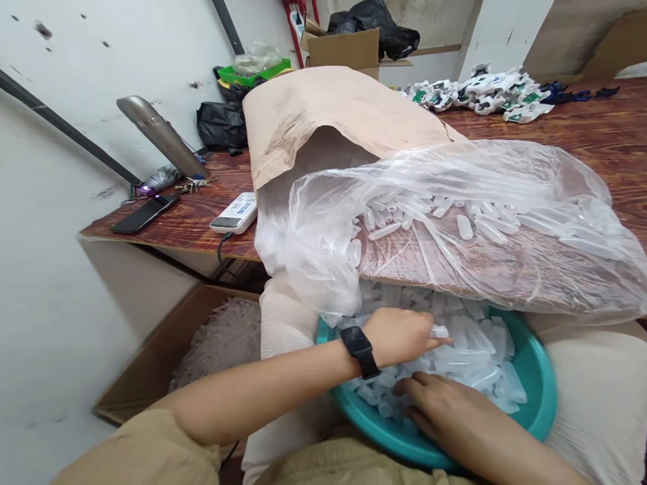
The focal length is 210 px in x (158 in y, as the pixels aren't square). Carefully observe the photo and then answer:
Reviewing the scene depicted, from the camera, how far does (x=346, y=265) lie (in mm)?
303

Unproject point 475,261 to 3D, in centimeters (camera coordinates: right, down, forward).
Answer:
(22.3, 3.7, 30.1)

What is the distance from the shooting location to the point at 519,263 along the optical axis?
28.7 cm

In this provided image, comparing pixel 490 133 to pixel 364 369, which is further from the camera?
pixel 490 133

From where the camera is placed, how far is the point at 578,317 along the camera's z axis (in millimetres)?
246

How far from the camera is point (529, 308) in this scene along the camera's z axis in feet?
0.840

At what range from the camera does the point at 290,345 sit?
1.059 ft

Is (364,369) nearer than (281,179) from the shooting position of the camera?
Yes

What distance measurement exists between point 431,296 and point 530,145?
13.44 inches

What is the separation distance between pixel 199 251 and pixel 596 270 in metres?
0.626

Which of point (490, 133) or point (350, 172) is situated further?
point (490, 133)

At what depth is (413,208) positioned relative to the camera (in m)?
0.380

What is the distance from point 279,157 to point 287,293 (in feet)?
0.915

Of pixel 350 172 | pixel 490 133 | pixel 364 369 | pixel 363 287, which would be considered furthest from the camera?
pixel 490 133

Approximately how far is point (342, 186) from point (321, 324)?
282 millimetres

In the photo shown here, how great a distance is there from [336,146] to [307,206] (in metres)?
0.227

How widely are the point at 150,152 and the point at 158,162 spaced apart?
0.127 feet

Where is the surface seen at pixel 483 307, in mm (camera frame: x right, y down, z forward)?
(256, 137, 328)

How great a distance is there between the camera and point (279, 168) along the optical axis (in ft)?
1.056

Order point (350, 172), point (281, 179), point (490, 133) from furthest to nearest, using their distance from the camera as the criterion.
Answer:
point (490, 133) > point (281, 179) > point (350, 172)

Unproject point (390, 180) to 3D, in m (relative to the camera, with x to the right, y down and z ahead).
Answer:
(0.092, -0.112, 0.285)

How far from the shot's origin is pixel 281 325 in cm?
33.4

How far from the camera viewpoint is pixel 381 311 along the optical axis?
0.985 ft
